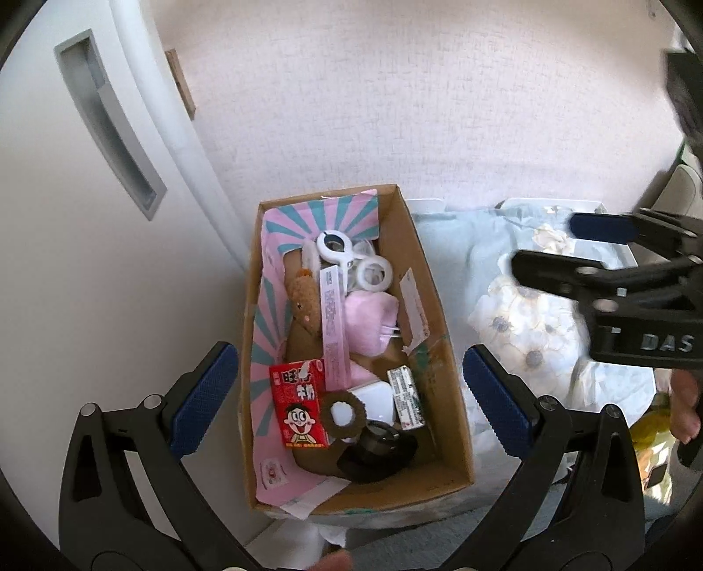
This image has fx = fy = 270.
> How far away does the spot at [357, 341] sit from the point where this was shot?
It's 11.5 in away.
> distance camera the spot at [392, 257]
12.9 in, roughly.
> Let me know the depth of the spot at [301, 445].
9.3 in or so.
